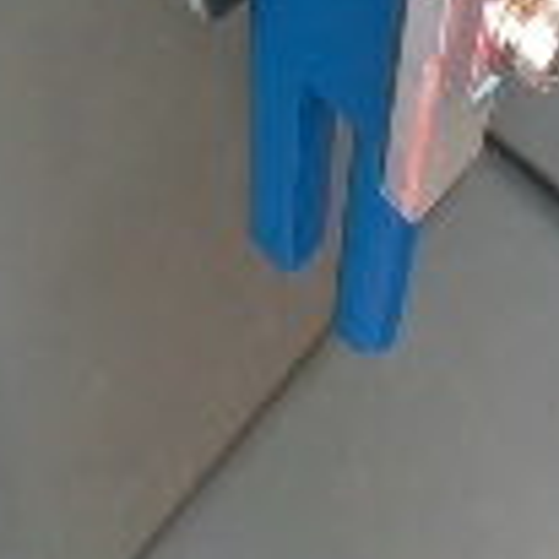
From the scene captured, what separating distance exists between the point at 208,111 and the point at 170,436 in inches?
3.79

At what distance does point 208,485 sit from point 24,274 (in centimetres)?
10.1

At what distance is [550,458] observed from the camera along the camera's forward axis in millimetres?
350

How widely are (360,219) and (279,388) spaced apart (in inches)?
8.09

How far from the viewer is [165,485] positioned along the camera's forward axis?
33.1 cm

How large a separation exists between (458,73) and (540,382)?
273 millimetres

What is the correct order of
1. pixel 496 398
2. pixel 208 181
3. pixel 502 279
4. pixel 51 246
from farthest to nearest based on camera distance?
1. pixel 502 279
2. pixel 496 398
3. pixel 208 181
4. pixel 51 246

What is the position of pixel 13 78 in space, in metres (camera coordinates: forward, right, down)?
(0.292, -0.092, -0.052)

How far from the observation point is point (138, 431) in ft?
1.062

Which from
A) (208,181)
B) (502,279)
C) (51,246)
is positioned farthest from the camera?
(502,279)

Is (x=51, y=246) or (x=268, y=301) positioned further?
(x=268, y=301)

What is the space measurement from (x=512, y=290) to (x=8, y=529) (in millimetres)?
227

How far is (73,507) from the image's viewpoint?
1.023 feet

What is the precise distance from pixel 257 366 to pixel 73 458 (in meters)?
0.081

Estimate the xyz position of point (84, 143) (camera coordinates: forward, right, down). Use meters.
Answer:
(0.307, -0.071, -0.037)

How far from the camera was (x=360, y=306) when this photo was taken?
7.02 inches

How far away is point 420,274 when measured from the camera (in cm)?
39.0

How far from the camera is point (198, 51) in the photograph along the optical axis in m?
0.329

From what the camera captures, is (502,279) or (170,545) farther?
(502,279)

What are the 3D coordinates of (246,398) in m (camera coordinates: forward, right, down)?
(0.350, -0.013, 0.036)

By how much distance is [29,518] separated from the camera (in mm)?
303

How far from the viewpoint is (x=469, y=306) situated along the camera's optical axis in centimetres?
38.2

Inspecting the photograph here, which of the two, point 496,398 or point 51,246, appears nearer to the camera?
point 51,246
